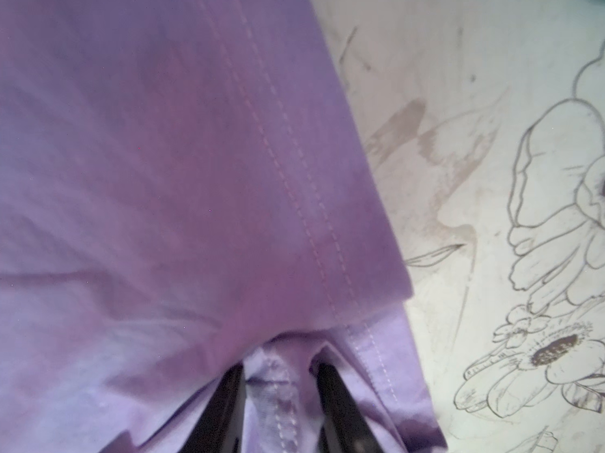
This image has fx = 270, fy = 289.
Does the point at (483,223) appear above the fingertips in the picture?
Yes.

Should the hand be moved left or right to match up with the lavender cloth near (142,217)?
left

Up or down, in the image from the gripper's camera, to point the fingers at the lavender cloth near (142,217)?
I'd say up.

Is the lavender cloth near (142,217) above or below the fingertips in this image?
The lavender cloth near (142,217) appears above the fingertips in the image.

